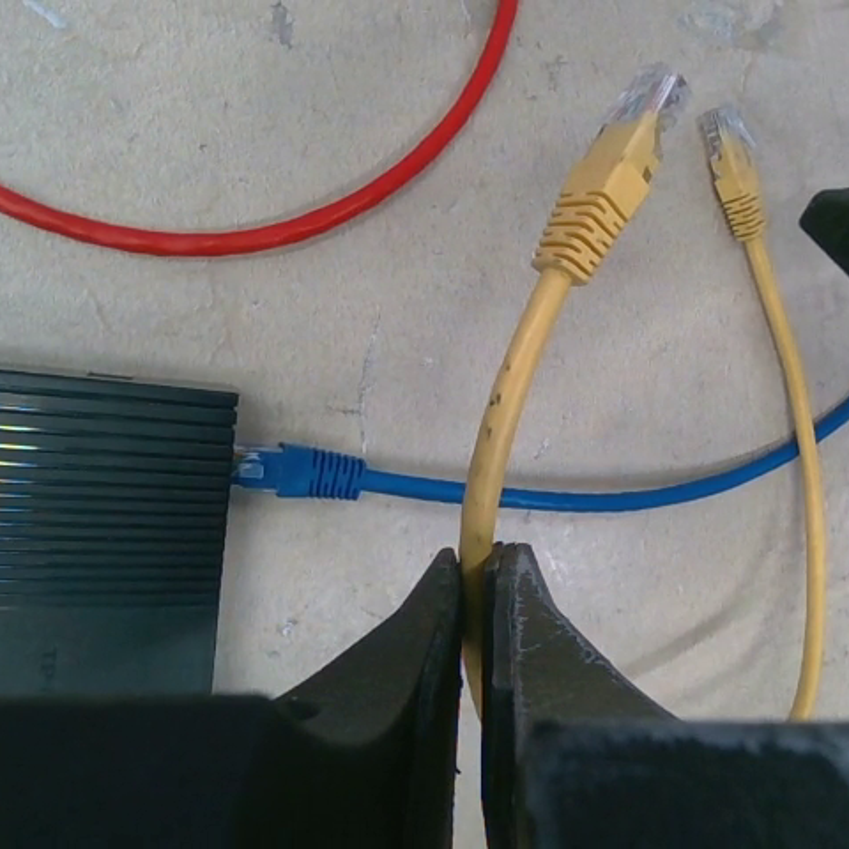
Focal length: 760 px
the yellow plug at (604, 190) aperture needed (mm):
13
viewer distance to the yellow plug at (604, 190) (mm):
128
